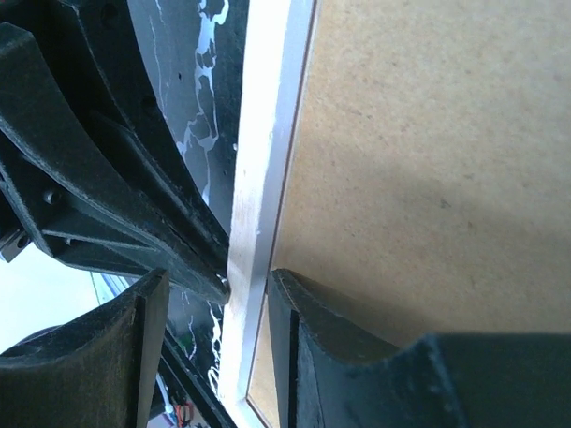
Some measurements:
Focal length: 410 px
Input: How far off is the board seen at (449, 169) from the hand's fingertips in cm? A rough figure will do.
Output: About 9 cm.
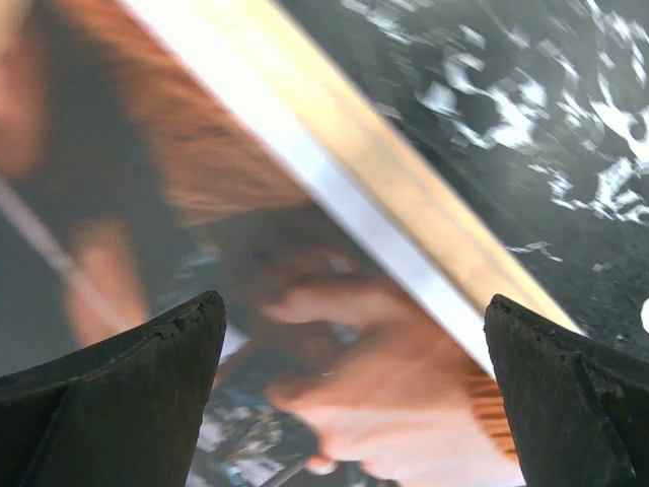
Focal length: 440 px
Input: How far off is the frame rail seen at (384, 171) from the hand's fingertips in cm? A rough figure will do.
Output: About 6 cm.
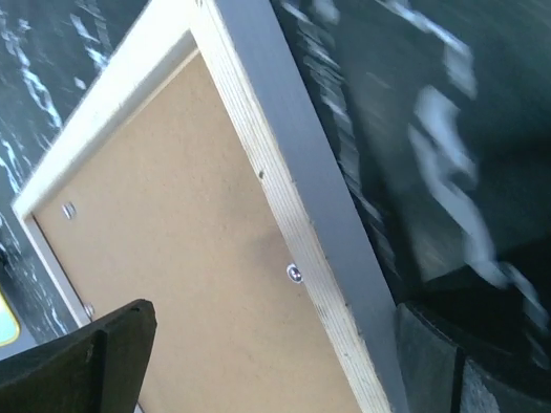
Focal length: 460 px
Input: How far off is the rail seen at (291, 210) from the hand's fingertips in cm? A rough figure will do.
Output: About 3 cm.
